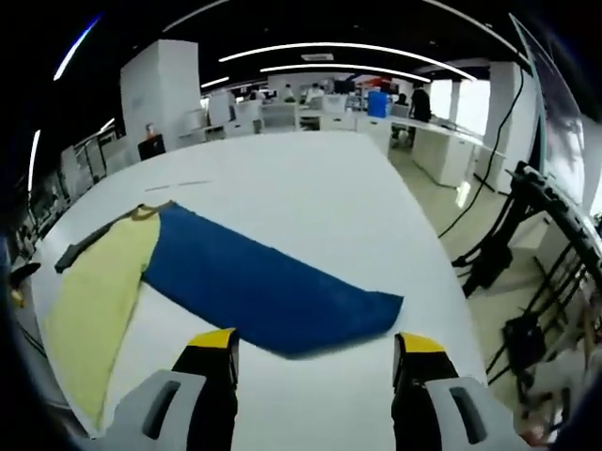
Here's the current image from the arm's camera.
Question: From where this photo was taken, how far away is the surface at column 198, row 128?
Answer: 2.0 m

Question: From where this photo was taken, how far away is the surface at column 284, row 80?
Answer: 4.6 m

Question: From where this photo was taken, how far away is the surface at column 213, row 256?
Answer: 0.2 m

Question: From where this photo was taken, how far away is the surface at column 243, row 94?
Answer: 3.8 m

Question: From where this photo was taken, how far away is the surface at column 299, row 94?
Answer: 4.8 m

